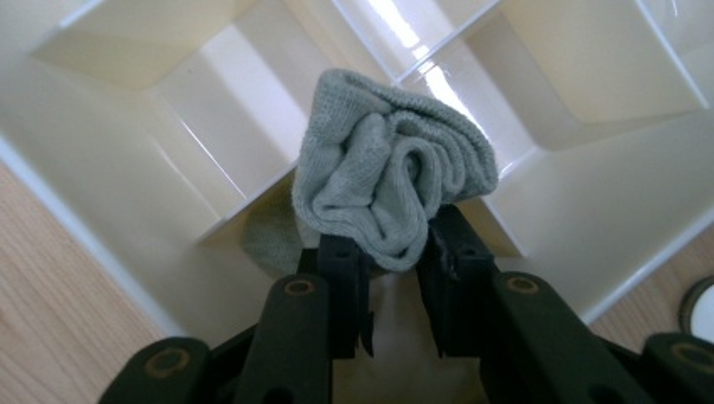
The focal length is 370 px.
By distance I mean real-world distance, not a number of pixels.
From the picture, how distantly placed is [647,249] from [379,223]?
56 mm

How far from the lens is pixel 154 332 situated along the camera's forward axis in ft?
0.463

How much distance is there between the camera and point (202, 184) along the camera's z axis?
136mm

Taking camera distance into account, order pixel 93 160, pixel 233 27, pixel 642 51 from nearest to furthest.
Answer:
1. pixel 93 160
2. pixel 642 51
3. pixel 233 27

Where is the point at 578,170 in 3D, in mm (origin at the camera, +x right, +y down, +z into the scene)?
(76, -11, 124)

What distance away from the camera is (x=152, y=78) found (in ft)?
0.416

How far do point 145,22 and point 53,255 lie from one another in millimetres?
95

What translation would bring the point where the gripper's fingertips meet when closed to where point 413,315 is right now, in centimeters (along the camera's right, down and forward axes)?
(1.4, 3.7, 3.3)

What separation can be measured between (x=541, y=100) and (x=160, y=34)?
5.34 inches

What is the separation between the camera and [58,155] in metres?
0.068

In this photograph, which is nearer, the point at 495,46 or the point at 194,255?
the point at 194,255

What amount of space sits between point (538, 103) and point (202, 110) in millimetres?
127

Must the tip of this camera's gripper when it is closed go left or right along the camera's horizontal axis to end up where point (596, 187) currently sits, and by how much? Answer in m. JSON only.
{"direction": "right", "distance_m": 0.064}

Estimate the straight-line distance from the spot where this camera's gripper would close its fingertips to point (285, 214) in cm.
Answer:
4.0

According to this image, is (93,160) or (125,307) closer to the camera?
(93,160)

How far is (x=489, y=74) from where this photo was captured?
13.9 centimetres

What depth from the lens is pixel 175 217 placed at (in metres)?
0.096

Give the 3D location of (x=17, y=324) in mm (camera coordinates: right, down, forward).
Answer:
(-127, 45, 137)

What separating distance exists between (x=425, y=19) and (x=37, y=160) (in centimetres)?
12.5

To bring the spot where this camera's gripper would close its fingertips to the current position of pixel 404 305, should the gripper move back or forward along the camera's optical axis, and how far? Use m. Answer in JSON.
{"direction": "forward", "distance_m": 0.033}

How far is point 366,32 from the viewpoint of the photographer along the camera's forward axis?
0.134 meters

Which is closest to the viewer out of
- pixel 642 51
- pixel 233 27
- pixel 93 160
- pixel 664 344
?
pixel 664 344

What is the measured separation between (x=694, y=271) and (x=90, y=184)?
0.715ft

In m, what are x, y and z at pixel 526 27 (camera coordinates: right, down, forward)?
(0.062, -0.064, 0.133)

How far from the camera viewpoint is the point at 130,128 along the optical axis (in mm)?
106

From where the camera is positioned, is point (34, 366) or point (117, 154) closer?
point (117, 154)

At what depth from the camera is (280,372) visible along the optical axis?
50mm
